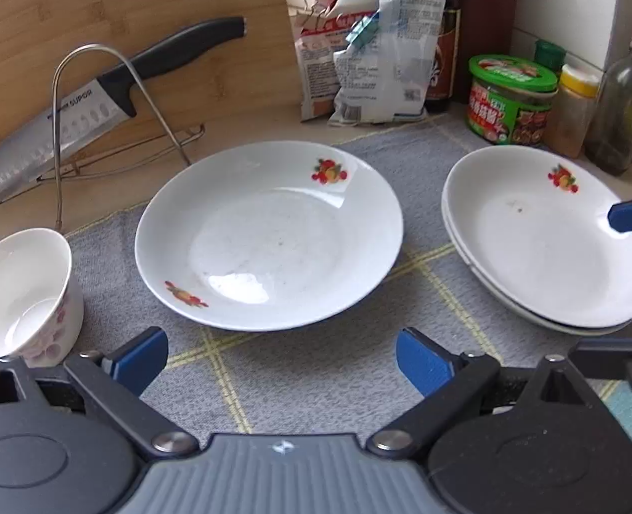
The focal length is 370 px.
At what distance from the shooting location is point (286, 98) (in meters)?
0.317

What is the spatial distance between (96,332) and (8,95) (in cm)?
23.0

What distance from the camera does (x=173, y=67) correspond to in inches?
10.16

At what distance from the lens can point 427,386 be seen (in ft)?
0.377

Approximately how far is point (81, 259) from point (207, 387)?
162 millimetres

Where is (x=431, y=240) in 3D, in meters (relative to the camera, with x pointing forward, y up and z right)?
(0.271, 0.012, 0.086)

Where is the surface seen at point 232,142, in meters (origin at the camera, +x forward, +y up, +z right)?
(0.376, 0.121, -0.087)

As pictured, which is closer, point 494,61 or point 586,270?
point 586,270

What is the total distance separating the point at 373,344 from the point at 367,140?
223 millimetres

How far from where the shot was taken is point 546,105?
0.315 metres

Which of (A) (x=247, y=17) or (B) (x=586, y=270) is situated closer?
(B) (x=586, y=270)

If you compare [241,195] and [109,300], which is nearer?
[109,300]

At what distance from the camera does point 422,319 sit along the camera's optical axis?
0.746 feet

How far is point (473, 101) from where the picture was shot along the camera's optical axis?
0.365 meters

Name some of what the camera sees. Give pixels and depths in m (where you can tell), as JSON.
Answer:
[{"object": "wire stand", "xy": [56, 131]}, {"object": "green-lidded jar", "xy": [510, 107], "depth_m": 0.323}, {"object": "single white plate", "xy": [270, 235], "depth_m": 0.273}, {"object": "bamboo cutting board", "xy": [112, 31], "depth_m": 0.239}]

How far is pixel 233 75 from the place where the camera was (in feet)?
0.959

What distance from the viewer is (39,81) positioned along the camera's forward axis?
23.1 centimetres

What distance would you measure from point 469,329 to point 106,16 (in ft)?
1.213
